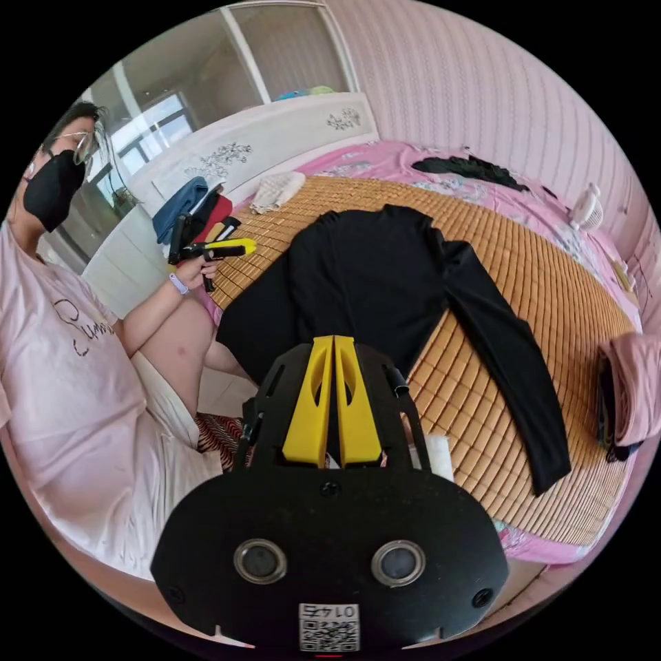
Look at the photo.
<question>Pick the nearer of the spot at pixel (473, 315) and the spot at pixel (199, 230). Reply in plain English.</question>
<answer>That would be the spot at pixel (473, 315).</answer>
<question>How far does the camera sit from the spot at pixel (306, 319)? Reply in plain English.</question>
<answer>Its depth is about 43.4 cm.</answer>
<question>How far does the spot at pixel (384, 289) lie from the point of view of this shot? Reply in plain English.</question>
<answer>Approximately 42.5 cm.</answer>
